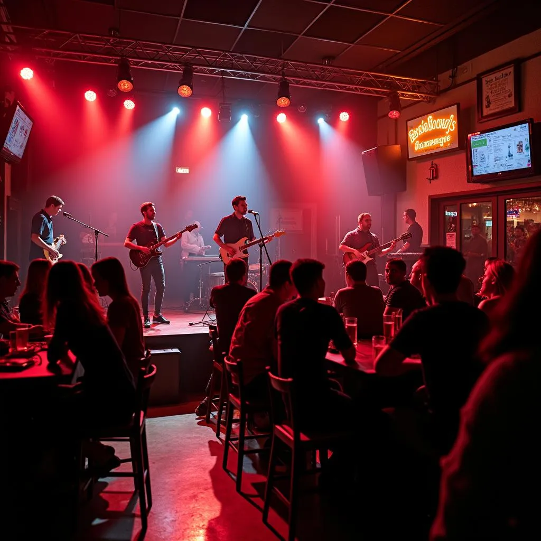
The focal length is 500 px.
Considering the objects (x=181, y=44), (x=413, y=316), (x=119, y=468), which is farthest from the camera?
(x=181, y=44)

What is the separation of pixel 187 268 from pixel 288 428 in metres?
8.27

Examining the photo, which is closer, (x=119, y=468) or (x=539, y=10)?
(x=119, y=468)

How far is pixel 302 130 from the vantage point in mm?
11523

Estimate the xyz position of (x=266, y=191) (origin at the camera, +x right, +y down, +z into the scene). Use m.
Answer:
(-0.09, -1.86, 11.66)

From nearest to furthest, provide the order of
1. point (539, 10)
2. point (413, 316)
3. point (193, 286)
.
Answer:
1. point (413, 316)
2. point (539, 10)
3. point (193, 286)

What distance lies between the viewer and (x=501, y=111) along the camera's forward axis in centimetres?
697

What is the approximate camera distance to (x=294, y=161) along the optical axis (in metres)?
11.7

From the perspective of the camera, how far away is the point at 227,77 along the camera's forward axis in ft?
25.1

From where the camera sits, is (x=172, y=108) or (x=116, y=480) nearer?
(x=116, y=480)

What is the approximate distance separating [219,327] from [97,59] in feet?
21.6

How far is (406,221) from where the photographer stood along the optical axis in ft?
29.0

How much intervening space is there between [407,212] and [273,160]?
4.08 metres

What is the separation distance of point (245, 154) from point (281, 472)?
914 cm

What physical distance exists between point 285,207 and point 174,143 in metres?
2.91

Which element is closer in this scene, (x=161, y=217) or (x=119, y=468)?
(x=119, y=468)

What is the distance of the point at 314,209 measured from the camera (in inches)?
462

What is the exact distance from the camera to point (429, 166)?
8547 mm

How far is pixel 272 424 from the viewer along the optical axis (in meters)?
2.89

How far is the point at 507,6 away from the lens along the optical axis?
675cm

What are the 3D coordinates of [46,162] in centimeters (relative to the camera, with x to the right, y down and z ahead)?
(-456, -218, 1007)

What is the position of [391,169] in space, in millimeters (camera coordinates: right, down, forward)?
(2227, -1858, 9102)

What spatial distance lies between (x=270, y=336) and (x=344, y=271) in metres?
6.65
